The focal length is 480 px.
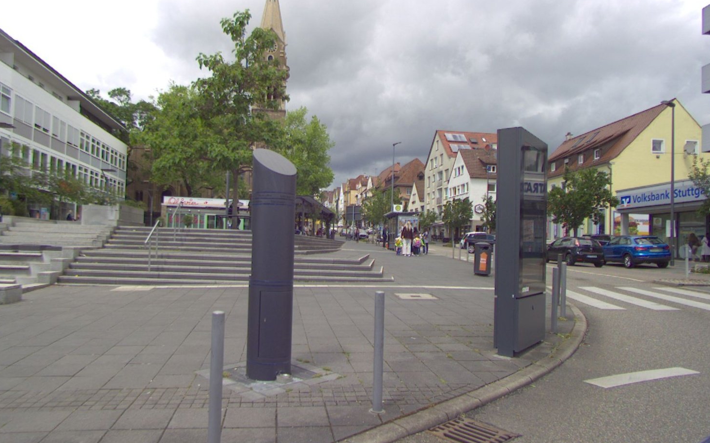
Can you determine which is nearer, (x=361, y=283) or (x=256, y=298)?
(x=256, y=298)

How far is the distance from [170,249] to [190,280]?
3430mm

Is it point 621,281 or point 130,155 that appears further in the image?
point 130,155

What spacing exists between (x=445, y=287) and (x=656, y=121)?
41.2 meters

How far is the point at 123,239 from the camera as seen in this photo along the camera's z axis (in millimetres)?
15307

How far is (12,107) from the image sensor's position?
33061 millimetres

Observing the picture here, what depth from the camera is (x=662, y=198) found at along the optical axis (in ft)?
102

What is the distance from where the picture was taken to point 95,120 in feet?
172

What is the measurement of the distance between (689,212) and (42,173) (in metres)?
47.4

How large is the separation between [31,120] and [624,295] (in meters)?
41.0

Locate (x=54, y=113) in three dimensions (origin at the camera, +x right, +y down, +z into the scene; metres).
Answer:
(-26.27, -9.06, 39.56)

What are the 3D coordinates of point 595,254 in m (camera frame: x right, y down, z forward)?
(11.93, 1.59, 25.41)

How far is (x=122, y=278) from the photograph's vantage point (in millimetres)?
11802

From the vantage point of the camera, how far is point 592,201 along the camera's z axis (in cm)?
3023

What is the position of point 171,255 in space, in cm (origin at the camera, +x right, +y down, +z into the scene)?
(-523, 94, 1320)

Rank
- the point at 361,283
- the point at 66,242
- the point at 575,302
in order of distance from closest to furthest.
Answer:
the point at 575,302
the point at 361,283
the point at 66,242

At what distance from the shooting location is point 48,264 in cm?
1173

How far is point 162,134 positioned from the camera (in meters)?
18.4

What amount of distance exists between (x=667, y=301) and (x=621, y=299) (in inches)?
32.3

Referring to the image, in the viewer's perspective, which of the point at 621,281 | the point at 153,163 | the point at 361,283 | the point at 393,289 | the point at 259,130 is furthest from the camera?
the point at 259,130

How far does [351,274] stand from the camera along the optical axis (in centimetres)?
1335

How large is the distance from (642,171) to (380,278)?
1549 inches
